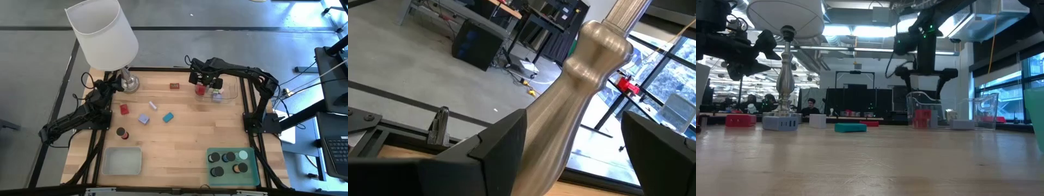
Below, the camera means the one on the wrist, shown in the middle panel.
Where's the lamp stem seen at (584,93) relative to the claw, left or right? right
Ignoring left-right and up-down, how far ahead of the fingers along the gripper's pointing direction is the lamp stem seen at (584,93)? roughly 3.3 cm
